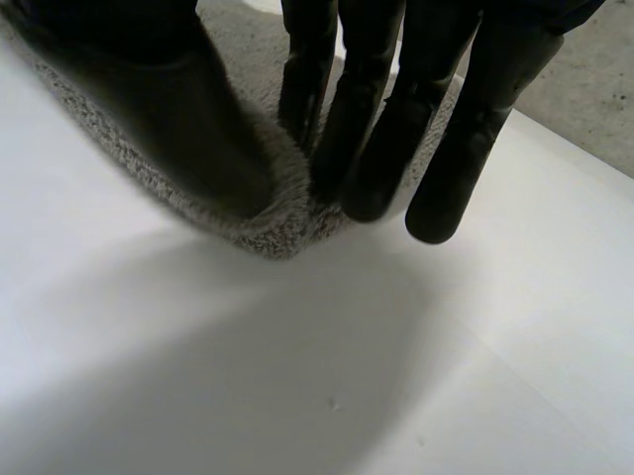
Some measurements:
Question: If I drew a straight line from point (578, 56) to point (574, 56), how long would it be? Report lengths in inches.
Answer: 0.2 in

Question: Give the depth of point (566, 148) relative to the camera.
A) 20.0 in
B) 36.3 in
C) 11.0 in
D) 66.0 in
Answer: A

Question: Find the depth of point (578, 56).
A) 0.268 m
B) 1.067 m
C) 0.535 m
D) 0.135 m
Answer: C

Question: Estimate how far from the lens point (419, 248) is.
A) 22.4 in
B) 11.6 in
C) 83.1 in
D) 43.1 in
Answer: B

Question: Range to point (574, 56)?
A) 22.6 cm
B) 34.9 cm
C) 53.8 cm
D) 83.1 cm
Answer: C

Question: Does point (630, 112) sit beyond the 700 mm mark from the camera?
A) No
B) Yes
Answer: A

